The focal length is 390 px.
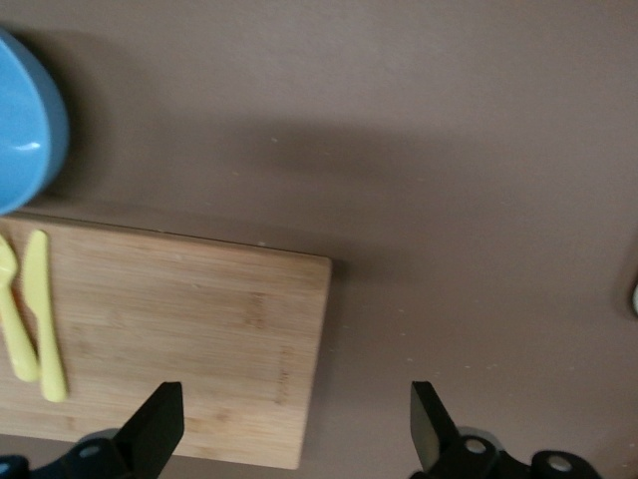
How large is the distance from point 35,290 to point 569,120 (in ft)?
1.464

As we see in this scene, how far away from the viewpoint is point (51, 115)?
0.242 meters

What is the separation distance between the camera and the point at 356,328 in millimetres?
352

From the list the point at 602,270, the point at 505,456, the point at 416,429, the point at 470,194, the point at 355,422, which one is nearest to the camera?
the point at 505,456

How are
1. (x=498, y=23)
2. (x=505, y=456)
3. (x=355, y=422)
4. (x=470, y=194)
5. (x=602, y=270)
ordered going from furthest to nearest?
(x=355, y=422) → (x=602, y=270) → (x=470, y=194) → (x=498, y=23) → (x=505, y=456)

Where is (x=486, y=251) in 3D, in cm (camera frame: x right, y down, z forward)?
(13.8, 0.7, 32.3)

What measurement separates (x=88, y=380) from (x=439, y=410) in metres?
0.358

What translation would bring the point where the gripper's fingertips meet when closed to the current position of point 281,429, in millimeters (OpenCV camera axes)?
(-29, 120, 213)

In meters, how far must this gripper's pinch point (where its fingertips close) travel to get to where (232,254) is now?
0.168

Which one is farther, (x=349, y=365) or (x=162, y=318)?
(x=349, y=365)

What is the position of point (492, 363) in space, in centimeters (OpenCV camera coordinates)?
(16.2, 11.3, 36.3)

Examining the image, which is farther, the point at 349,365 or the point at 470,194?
the point at 349,365

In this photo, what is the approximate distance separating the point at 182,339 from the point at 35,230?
14.7 cm

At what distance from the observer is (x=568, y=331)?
1.144ft

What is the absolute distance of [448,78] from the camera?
0.275 m

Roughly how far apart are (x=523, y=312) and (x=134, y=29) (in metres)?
0.383

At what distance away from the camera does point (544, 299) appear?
337 mm

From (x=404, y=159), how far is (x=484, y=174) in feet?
0.212

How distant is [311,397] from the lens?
38.2cm

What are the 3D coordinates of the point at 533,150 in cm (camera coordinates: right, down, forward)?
(16.1, -7.1, 29.2)

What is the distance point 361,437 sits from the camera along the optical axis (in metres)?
0.399

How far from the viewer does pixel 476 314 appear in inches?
13.55

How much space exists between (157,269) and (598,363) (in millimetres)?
409

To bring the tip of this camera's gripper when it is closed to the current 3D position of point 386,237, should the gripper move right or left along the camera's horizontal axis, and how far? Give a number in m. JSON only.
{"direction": "right", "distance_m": 0.063}

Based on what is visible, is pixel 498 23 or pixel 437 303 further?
pixel 437 303

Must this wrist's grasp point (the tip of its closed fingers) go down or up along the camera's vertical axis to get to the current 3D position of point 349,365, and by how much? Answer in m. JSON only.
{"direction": "down", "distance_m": 0.054}

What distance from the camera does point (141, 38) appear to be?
26.9 centimetres
